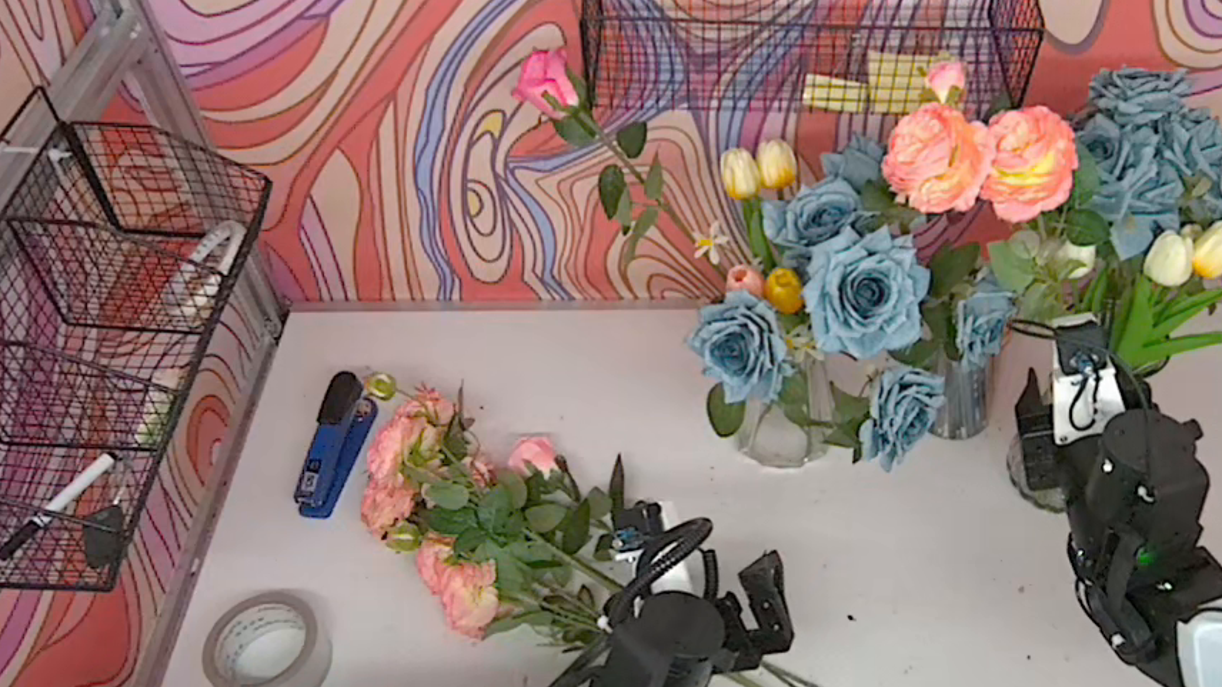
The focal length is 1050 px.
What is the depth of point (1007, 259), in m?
0.79
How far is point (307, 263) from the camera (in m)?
1.22
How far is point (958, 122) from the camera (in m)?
0.71
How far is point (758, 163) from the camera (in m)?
0.93
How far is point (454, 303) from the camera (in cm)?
126.3
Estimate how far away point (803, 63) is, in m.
1.04
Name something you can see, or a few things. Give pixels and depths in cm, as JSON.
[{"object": "blue stapler", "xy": [346, 414], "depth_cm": 108.2}, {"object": "magenta rosebud stem", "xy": [546, 76], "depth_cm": 83.4}]
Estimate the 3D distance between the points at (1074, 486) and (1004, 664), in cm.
26.3
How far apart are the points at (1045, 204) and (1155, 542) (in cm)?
23.7
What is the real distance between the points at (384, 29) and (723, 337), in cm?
49.5
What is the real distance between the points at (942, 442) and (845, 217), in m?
0.38
